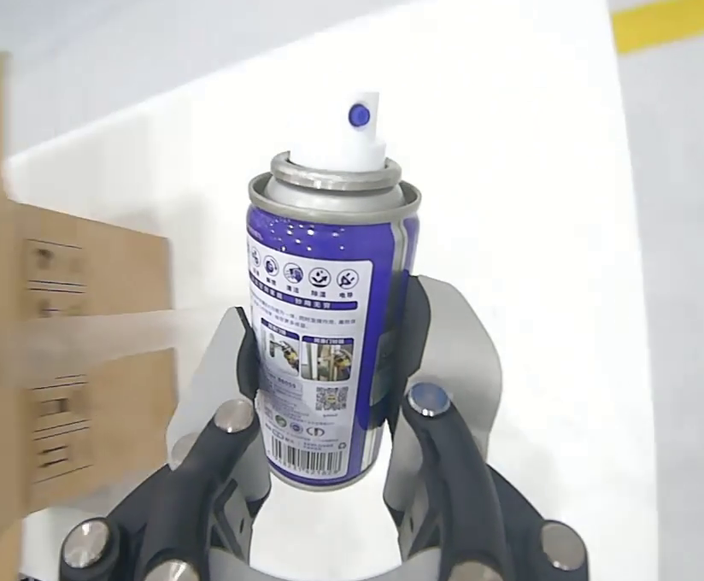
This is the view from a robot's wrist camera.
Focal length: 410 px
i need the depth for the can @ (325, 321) 9.7cm
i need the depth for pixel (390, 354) 11.1cm
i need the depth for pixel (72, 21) 150.0cm
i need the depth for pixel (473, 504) 6.6cm
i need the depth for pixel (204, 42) 125.7cm
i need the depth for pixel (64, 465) 31.7cm
